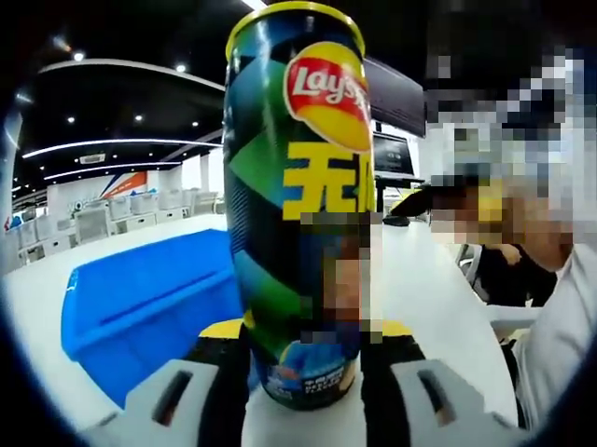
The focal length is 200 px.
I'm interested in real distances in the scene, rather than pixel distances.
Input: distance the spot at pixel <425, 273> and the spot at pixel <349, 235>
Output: 26.7 centimeters
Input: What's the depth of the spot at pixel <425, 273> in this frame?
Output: 25.5 centimeters
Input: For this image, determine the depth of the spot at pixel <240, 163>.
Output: 5.8 centimeters
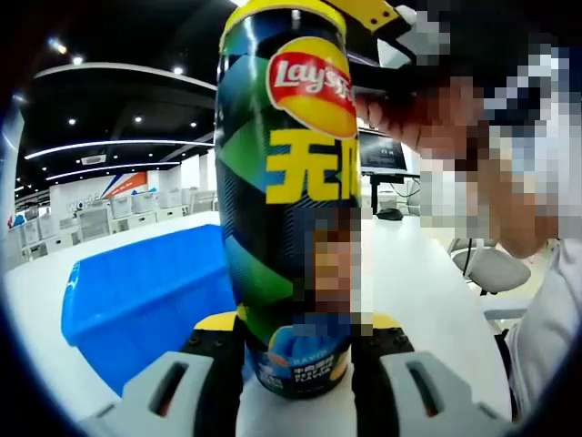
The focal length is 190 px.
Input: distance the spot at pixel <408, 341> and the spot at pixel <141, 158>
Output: 732.8 centimeters
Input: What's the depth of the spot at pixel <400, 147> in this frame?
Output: 91.7 centimeters
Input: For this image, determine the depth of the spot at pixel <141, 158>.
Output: 461.1 centimeters
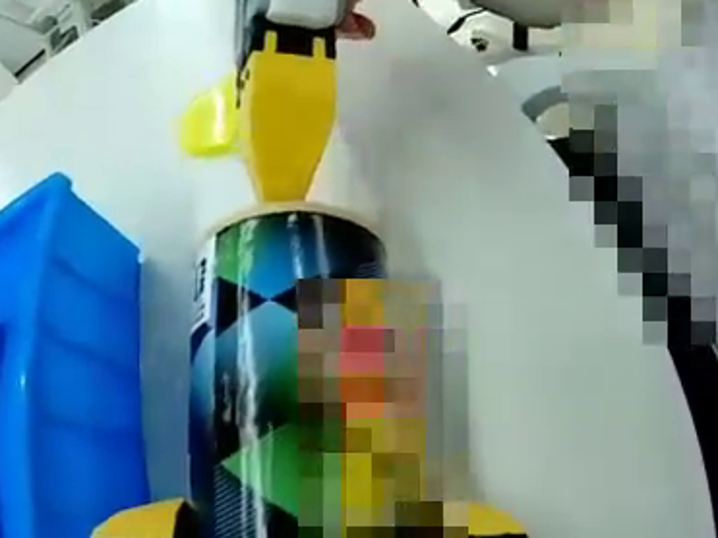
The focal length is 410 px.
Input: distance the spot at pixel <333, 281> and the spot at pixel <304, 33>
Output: 7.1 centimeters
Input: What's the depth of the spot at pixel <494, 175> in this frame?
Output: 18.6 centimeters
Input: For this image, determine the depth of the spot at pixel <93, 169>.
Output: 26.7 centimeters
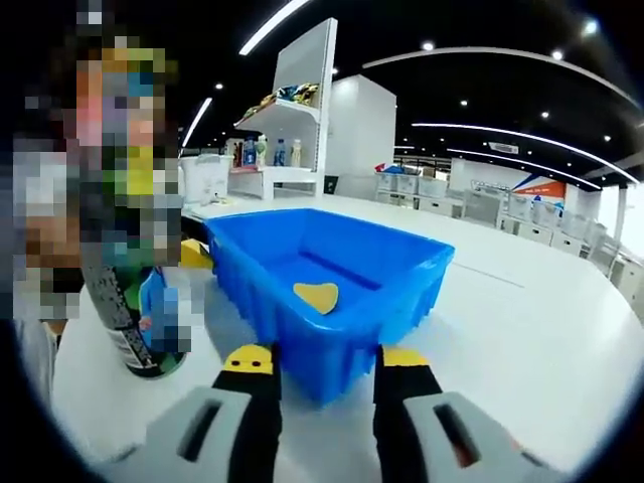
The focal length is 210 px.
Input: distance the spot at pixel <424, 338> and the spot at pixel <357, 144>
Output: 292.4 centimeters
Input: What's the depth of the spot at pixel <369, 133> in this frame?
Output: 281.9 centimeters
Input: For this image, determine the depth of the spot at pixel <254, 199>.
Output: 99.5 centimeters
